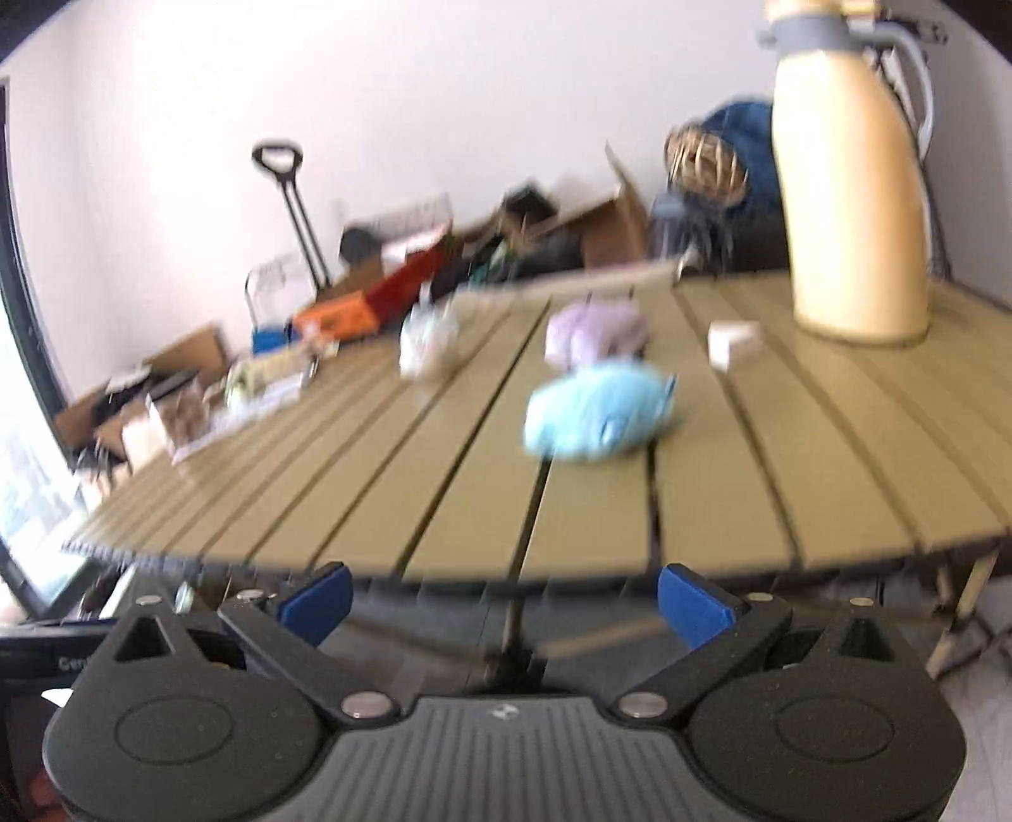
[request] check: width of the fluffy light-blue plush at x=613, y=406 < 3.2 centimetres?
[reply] No.
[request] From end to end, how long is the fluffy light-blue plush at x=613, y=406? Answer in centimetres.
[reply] 8.3 centimetres.
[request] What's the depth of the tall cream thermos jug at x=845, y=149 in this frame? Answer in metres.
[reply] 0.230 metres.
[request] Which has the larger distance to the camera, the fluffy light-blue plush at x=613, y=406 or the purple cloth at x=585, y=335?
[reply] The purple cloth.
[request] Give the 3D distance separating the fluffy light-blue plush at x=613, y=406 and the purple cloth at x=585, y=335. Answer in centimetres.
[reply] 13.1 centimetres.
